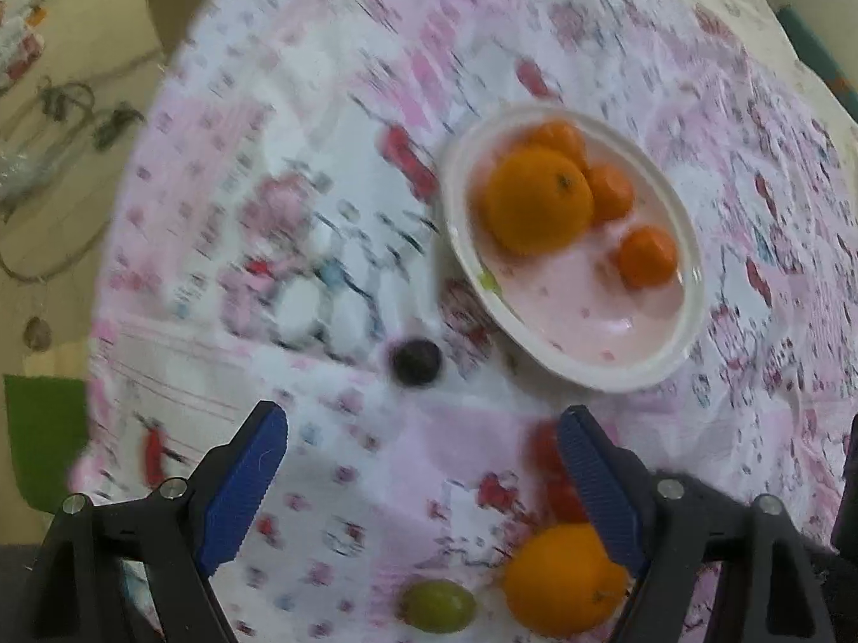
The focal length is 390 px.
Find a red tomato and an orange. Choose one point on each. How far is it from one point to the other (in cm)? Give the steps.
Red tomato: pixel (561, 494), depth: about 17.3 cm
Orange: pixel (536, 204), depth: about 18.5 cm
Gap across the image: about 14.7 cm
Depth gap = 18.5 - 17.3 = 1.2 cm
Straight-line distance = sqrt(gap across the image^2 + depth gap^2) = sqrt(14.7^2 + 1.2^2) = 14.7 cm
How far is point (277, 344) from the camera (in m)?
0.162
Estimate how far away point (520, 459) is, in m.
0.186
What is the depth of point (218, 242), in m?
0.177
